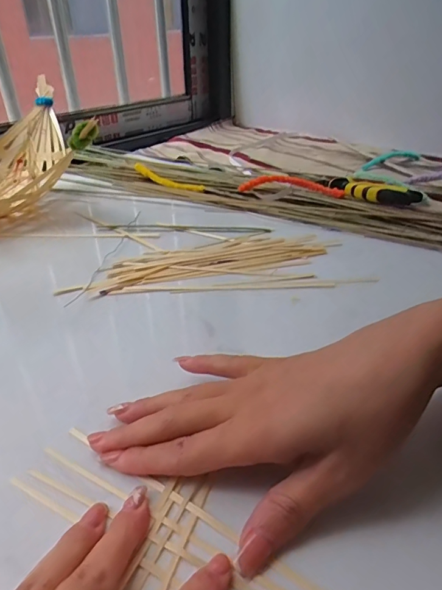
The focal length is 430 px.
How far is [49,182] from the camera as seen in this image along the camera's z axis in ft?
1.521

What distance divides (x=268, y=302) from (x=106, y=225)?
8.52 inches

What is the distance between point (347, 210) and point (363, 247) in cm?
6.5

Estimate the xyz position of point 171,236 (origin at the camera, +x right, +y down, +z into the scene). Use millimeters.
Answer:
(-51, -59, 436)

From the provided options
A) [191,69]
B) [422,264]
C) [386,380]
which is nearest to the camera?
[386,380]

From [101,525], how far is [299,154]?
62.5 centimetres

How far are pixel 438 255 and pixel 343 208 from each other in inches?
4.31

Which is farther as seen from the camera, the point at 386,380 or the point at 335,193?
the point at 335,193

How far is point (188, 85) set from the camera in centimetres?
82.1

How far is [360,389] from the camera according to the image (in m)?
0.174

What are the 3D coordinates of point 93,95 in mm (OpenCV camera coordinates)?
(-233, -363, 779)

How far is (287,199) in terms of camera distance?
1.625 feet

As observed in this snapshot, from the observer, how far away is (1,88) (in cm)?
65.3

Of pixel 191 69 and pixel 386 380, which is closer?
pixel 386 380

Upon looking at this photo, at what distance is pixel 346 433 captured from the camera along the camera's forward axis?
6.84 inches

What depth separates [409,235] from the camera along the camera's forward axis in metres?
0.423

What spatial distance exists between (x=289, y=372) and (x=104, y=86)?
2.463ft

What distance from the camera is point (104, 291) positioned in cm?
34.9

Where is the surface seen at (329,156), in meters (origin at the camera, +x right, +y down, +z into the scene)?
(0.167, -0.213, 0.656)

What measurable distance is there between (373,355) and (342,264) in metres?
0.211

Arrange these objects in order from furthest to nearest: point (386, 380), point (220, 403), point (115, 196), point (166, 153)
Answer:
1. point (166, 153)
2. point (115, 196)
3. point (220, 403)
4. point (386, 380)

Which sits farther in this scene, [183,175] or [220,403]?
[183,175]

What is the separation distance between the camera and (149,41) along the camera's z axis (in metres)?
0.844
